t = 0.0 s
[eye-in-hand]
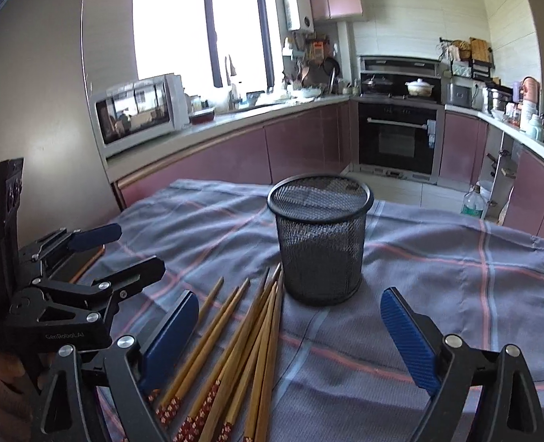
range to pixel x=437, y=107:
155.9 cm
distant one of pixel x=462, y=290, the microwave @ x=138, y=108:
The microwave @ x=138, y=108
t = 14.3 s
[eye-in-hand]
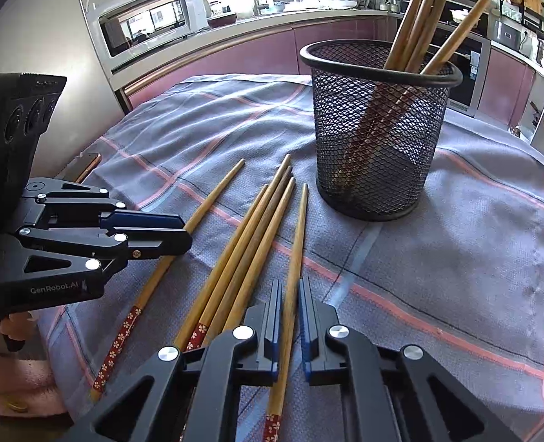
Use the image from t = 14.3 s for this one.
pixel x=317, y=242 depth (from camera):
14.3 cm
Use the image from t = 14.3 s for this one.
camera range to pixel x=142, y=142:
27.9 cm
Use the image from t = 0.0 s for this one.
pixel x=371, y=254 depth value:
25.9 cm
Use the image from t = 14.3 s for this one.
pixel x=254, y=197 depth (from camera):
17.6 cm
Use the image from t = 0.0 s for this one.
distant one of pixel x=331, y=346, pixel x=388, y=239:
Pixel x=388, y=239
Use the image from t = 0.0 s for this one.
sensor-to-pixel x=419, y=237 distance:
26.1 cm
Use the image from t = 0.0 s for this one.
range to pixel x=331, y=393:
13.8 cm
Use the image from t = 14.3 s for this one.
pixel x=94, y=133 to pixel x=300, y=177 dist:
48.0 cm
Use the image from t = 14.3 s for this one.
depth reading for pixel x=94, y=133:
38.8 cm
